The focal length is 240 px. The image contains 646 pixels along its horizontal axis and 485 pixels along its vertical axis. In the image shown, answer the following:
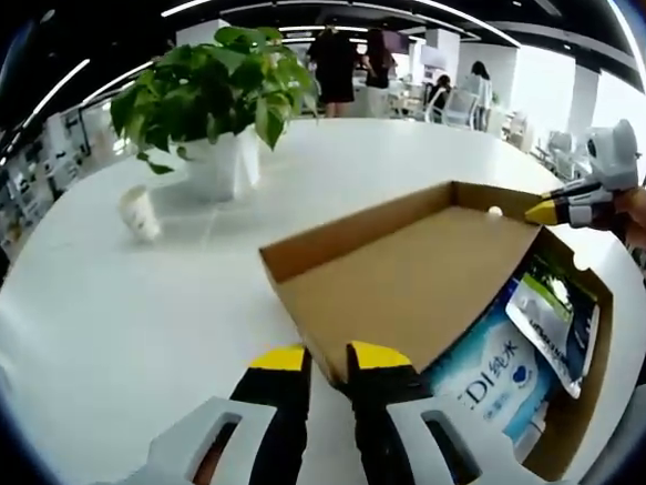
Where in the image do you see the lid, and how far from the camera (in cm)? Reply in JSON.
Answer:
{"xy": [407, 281], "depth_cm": 18.2}

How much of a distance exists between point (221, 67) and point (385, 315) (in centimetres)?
33.8

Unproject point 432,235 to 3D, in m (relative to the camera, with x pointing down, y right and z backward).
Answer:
(-0.007, 0.120, -0.238)

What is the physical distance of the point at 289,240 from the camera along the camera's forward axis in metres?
0.216

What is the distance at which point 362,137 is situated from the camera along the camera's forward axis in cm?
66.4

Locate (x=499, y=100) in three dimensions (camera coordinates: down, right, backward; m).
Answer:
(-2.790, 3.421, -2.974)

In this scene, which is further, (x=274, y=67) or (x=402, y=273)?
(x=274, y=67)

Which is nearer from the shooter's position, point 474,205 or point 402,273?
point 402,273

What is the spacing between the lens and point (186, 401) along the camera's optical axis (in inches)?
6.18

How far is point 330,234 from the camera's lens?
0.758ft

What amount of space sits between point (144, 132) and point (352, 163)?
425 mm

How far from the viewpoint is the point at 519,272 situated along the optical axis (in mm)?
168

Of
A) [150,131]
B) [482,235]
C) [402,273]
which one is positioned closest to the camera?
[402,273]

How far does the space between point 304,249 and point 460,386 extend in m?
0.182

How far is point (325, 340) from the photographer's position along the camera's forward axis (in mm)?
144

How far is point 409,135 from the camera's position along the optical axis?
0.693 metres

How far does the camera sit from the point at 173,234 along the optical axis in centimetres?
33.6

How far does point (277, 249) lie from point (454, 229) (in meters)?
0.197
